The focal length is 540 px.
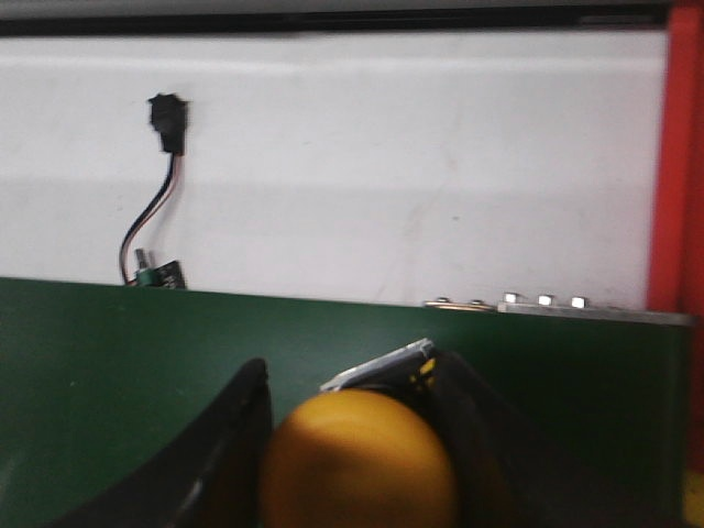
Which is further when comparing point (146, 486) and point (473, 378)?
point (473, 378)

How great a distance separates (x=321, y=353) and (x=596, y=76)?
22.1 cm

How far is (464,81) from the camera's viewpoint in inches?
12.96

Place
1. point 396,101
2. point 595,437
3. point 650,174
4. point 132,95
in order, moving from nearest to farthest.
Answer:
point 595,437
point 650,174
point 396,101
point 132,95

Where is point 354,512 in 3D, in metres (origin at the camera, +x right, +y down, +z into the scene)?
(0.001, 0.043, 0.090)

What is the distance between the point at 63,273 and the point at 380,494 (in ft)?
1.139

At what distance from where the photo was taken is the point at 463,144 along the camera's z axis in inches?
12.72

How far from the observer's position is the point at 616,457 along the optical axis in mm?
219

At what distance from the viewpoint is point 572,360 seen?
0.227 metres

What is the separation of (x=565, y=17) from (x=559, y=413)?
22.8 centimetres

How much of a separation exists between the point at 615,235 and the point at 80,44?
386 millimetres

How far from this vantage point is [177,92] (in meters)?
0.376

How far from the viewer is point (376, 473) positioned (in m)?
0.090

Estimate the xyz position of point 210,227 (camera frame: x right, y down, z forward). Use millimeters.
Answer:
(-90, -16, 353)

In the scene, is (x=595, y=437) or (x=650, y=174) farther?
(x=650, y=174)

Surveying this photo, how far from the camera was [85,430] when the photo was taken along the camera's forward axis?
27.8 cm

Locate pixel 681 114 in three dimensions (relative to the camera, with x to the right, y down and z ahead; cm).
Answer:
(16.4, -6.7, 27.0)

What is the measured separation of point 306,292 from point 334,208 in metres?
0.055

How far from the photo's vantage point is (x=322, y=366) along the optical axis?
0.253 m

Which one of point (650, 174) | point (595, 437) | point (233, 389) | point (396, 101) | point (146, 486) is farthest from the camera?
point (396, 101)

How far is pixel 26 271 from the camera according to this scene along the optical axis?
1.247 ft

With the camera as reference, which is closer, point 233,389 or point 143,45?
point 233,389

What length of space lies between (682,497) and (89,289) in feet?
0.944
